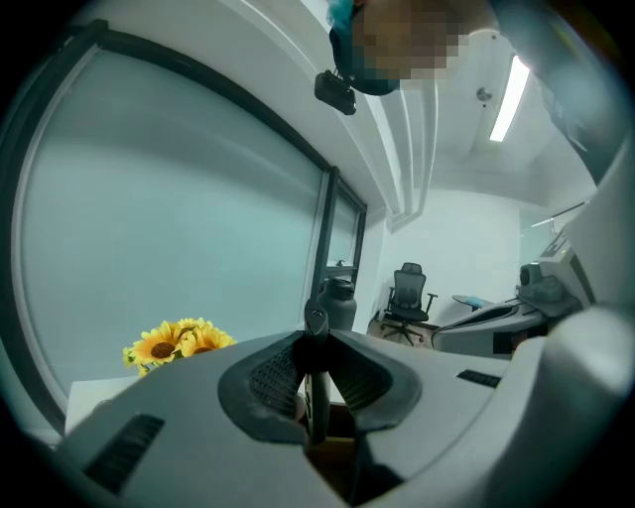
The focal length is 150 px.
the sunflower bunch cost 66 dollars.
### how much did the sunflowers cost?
66 dollars

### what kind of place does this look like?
an indoor office or lab room

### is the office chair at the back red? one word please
no

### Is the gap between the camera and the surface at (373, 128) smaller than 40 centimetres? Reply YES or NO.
NO

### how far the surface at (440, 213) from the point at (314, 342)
311.0 centimetres

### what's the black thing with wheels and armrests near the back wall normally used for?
sitting on

